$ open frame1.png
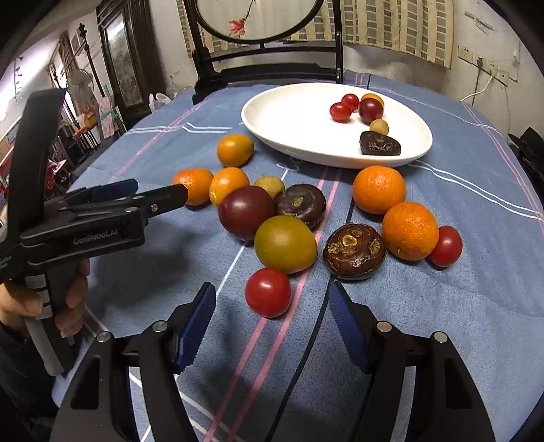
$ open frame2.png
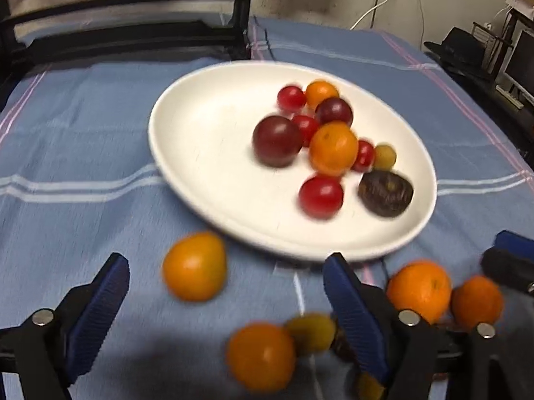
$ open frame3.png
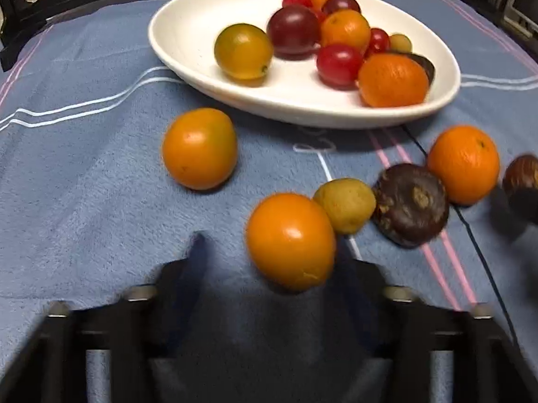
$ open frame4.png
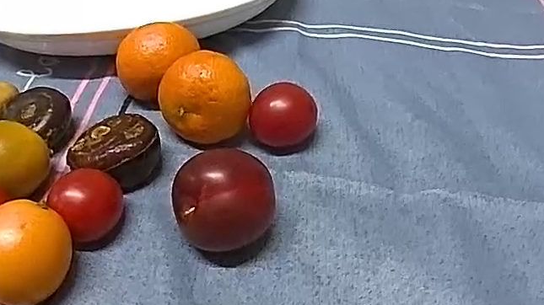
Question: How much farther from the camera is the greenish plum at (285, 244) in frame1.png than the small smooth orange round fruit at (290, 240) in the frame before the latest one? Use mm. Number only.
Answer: 26

